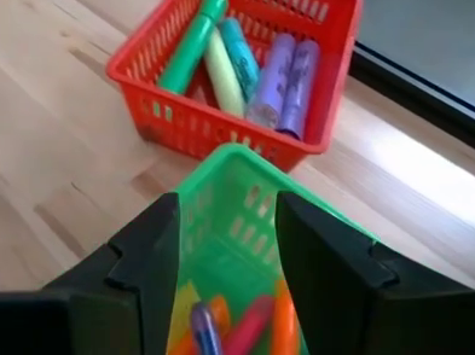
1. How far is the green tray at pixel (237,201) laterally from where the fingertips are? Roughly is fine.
Right 9 millimeters.
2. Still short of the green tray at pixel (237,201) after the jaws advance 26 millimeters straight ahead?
Yes.
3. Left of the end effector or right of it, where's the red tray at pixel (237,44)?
Right.
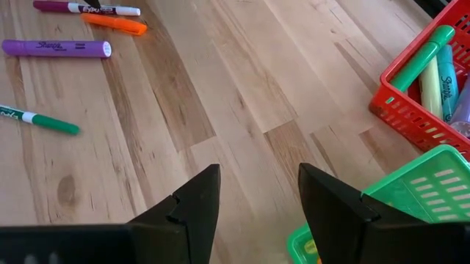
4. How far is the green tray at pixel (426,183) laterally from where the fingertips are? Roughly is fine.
Right 154 millimeters.
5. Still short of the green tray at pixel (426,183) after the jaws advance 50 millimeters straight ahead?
Yes.
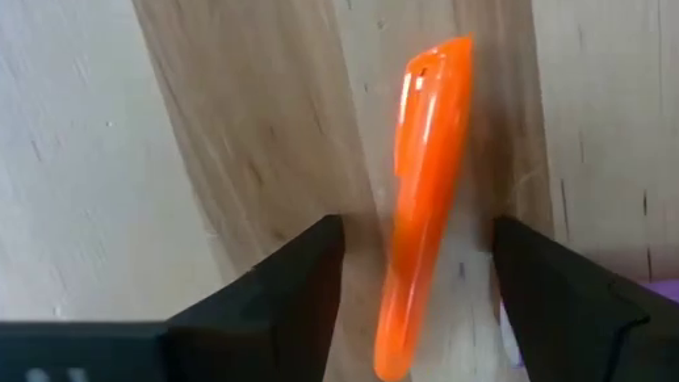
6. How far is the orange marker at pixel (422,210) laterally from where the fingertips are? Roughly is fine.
Left 3 millimeters.
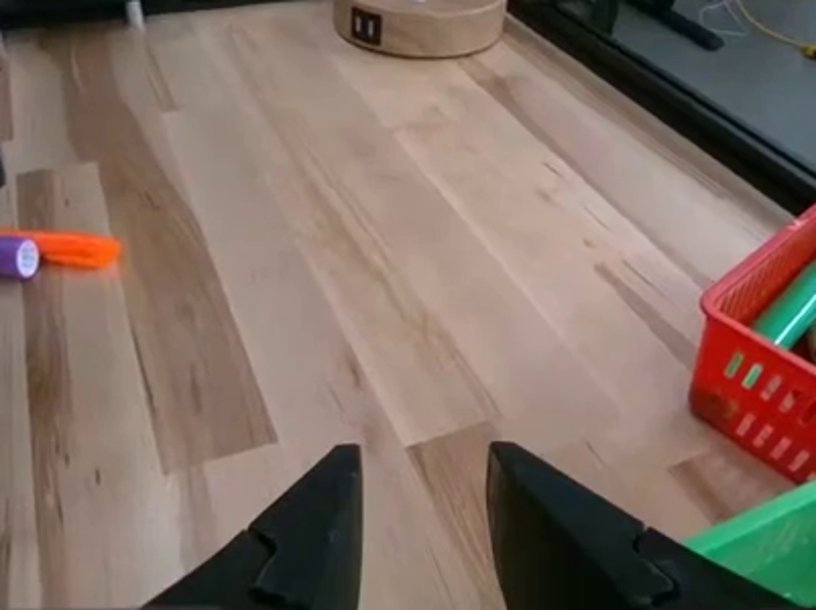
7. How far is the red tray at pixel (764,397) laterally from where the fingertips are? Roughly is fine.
Right 129 millimeters.
